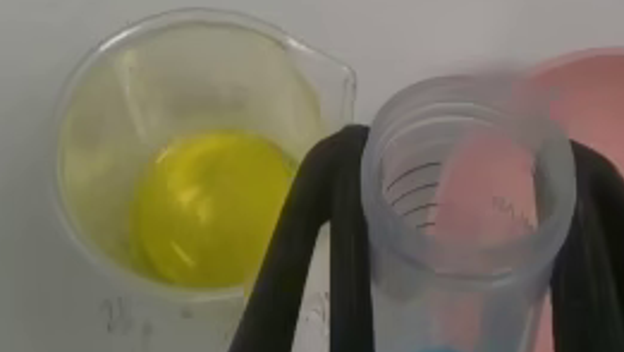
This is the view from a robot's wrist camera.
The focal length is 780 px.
Of the surface at (574,108) and the surface at (34,34), the camera is farther from the surface at (34,34).
The surface at (37,348) appears at a camera distance of 29.8 centimetres.
The surface at (261,207) lies at roughly 31.1 centimetres from the camera.
The camera sees the surface at (225,226) at a depth of 30.9 centimetres.
